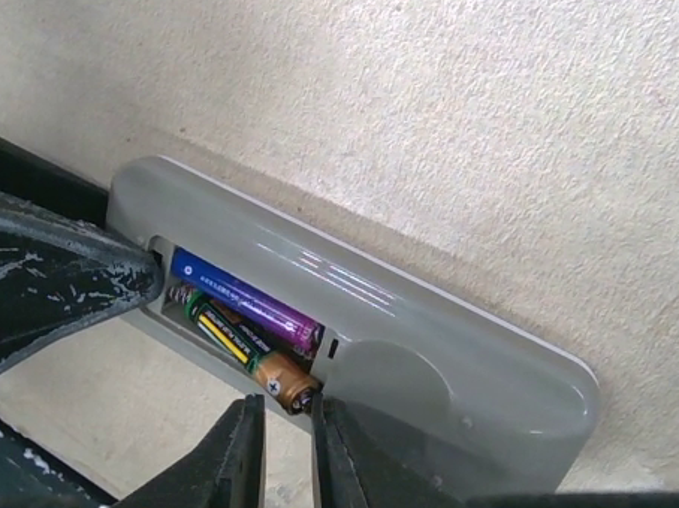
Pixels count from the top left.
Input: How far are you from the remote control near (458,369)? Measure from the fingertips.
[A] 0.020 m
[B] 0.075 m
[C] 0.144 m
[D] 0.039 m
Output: D
